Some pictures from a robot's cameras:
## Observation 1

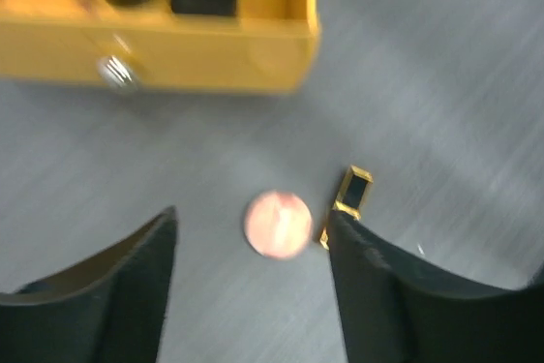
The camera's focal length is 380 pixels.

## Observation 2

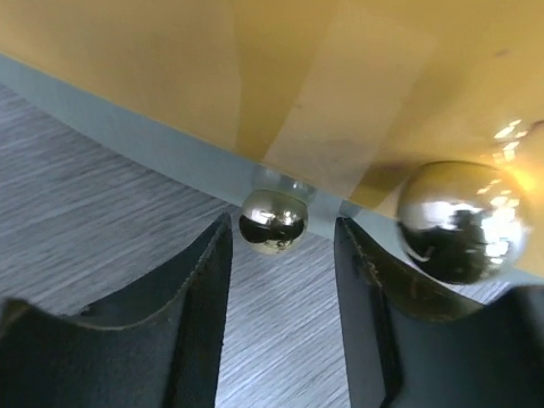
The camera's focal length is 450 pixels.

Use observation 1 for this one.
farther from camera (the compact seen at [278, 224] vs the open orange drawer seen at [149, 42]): The compact
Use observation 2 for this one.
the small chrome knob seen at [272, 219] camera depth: 5.2 inches
